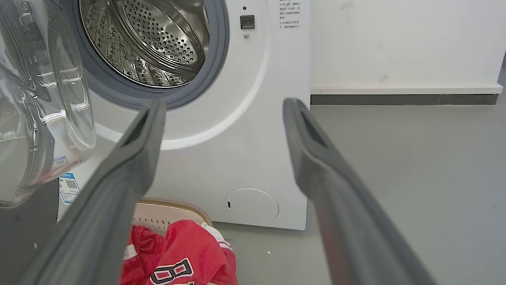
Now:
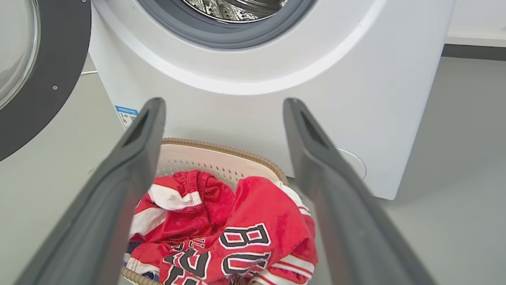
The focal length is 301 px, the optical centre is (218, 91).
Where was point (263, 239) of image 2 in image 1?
[187, 270]
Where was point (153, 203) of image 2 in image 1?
hidden
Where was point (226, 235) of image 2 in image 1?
[156, 274]
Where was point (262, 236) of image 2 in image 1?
[186, 268]
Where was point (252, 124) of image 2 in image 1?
[181, 175]
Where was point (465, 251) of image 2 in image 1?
hidden
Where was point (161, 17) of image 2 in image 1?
[95, 87]
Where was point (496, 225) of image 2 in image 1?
hidden
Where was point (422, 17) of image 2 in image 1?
[292, 81]
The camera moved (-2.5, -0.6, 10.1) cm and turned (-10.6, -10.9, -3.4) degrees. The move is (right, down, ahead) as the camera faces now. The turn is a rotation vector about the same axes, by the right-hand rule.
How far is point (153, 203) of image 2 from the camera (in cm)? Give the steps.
Match in image 1: hidden, so can't triangulate
Depth ~ 53.6 cm
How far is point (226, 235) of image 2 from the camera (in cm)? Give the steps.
Match in image 1: (156, 274)
Lens distortion: small
With the camera's turn undone = (156, 274) rotated by (10.6, 10.9, 3.4) degrees = (209, 200)
Disparity in y = 200 - 235 = -35 px
Pixels from centre = 200 - 91 = 109 px
Depth = (focal length * move down - pixels from centre * move ahead) / disparity = (301 * (-0.6) - 109 * 10.1) / (-35) = (-180.6 - 1100.9) / (-35) = -1281.5 / (-35) = 36.6 cm
